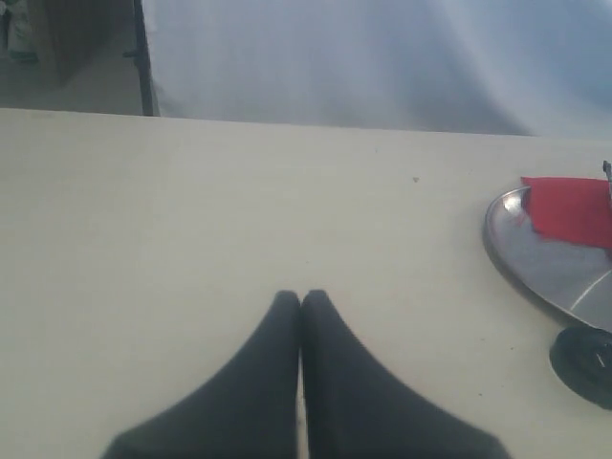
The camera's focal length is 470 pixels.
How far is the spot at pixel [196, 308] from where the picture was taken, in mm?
Relative to the camera, the spot at pixel [196, 308] sits at a depth of 369 mm.

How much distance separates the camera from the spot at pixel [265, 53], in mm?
The camera is separated from the spot at pixel [265, 53] by 920 mm.

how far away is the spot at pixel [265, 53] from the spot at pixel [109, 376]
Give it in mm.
In the real scene, the spot at pixel [109, 376] and the spot at pixel [265, 53] are separated by 737 mm, point to point.

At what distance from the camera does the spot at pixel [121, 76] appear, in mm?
From the lens, the spot at pixel [121, 76] is about 2017 mm away.

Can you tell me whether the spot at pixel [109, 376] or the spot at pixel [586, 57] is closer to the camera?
In this photo, of the spot at pixel [109, 376] and the spot at pixel [586, 57], the one closer to the camera is the spot at pixel [109, 376].

